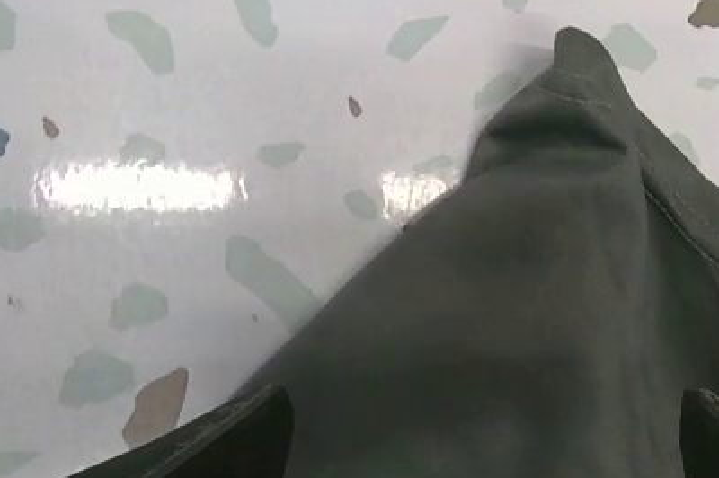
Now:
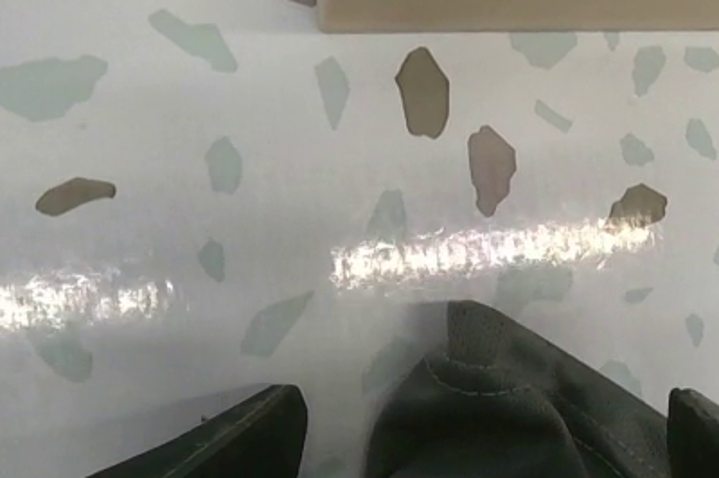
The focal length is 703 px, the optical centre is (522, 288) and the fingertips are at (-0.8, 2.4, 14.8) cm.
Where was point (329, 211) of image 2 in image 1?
out of view
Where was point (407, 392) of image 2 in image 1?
[510, 106]
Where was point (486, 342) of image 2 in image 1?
[583, 59]
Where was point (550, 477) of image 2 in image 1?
[616, 193]
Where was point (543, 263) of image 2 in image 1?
[634, 36]
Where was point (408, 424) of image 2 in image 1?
[508, 130]
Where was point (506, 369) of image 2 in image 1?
[596, 89]
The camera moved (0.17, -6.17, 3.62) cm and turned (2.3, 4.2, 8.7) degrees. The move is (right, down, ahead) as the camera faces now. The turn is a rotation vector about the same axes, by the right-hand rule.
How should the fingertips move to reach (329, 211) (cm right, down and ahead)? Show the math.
Match in image 1: out of view, so can't triangulate
Depth ≈ 15.5 cm
Right of the camera = (x - centre x) · depth / focal length = (329 - 522) · 15.5 / 703 = -4.3 cm
Down from the camera = (y - centre y) · depth / focal length = (211 - 288) · 15.5 / 703 = -1.7 cm
From the fingertips = (right, down, depth) - fingertips = (-4.3, -1.7, 15.5) - (-0.8, 2.4, 14.8) = (-3.5, -4.1, 0.7) cm
Is that point where the fingertips would close? no
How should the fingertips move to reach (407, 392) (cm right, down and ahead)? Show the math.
Match in image 1: (510, 106)
Lens distortion: small
Without the rotation = (510, 106) rotated by (-2.3, -4.2, -8.7) degrees = (434, 143)
Shift in y = 143 - 392 = -249 px
Pixels from centre = 143 - 288 = -145 px
Depth = (focal length · move down - pixels from centre · move ahead) / shift = (703 · (-6.17) - (-145) · 3.62) / (-249) = (-4337.51 - (-524.9)) / (-249) = -3812.61 / (-249) = 15.3 cm
Right of the camera = (x - centre x) · depth / focal length = (407 - 522) · 15.3 / 703 = -2.5 cm
Down from the camera = (y - centre y) · depth / focal length = (392 - 288) · 15.3 / 703 = 2.3 cm
From the fingertips = (right, down, depth) - fingertips = (-2.5, 2.3, 15.3) - (-0.8, 2.4, 14.8) = (-1.7, -0.1, 0.5) cm
Is that point where the fingertips would close? yes
